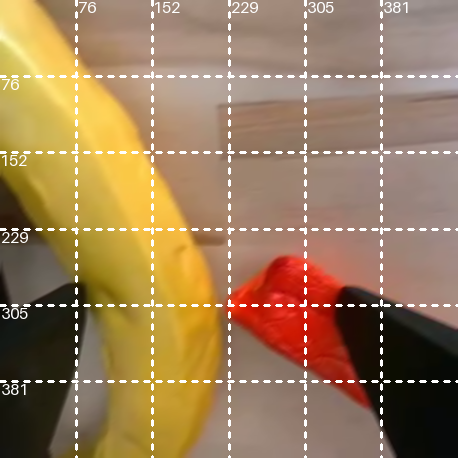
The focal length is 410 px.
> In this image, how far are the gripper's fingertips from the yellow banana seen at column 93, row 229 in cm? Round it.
About 4 cm
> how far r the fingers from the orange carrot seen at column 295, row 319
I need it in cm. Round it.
About 3 cm
